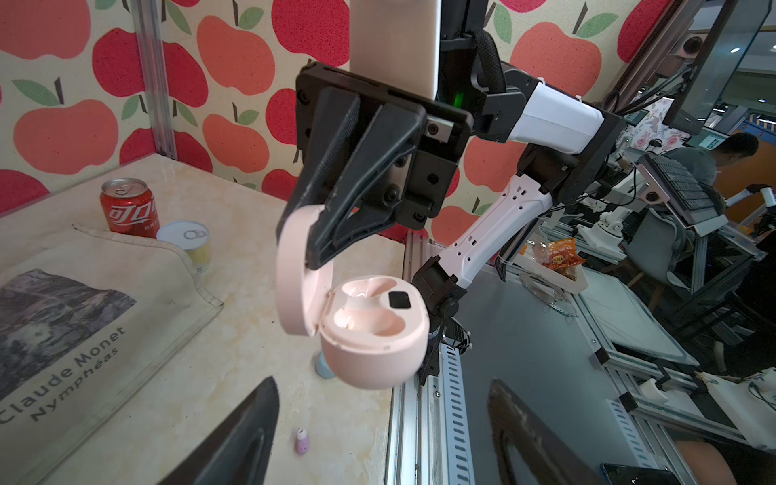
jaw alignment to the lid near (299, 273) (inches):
1.0 left / 1.6 up
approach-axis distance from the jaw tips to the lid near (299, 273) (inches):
0.3
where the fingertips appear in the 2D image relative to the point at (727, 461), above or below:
above
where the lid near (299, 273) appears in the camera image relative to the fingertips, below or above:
above
